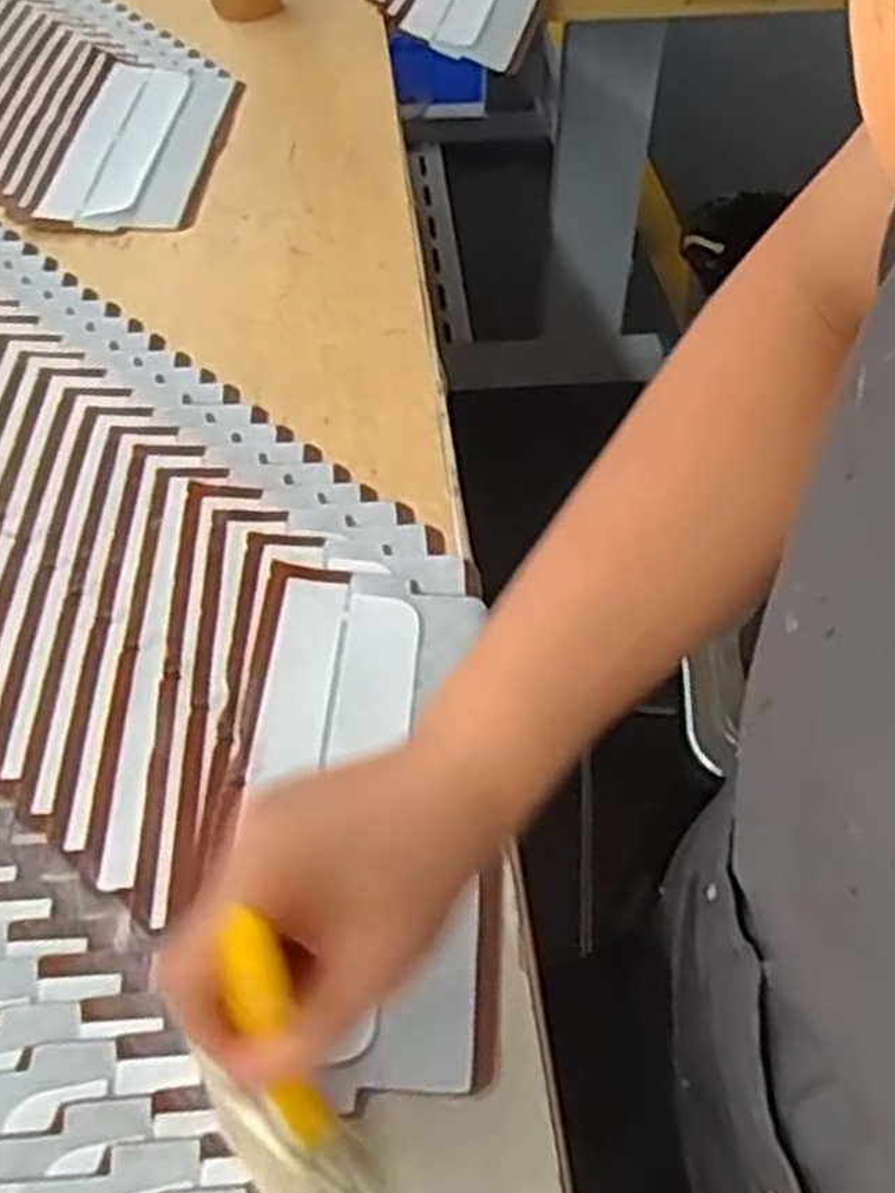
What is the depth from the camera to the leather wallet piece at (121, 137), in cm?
87.0
